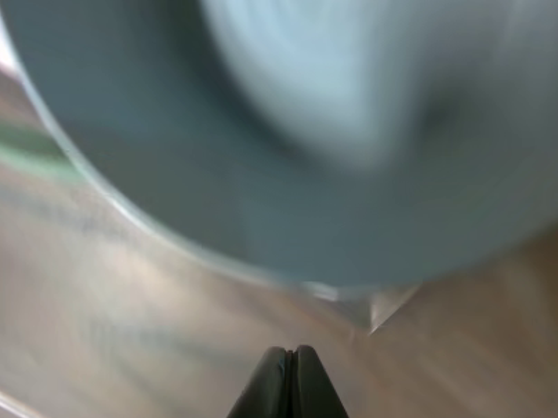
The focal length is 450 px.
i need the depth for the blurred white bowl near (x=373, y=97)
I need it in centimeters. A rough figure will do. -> Roughly 14 cm from the viewpoint.
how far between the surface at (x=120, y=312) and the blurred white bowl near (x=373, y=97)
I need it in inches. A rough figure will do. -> I get 5 in.
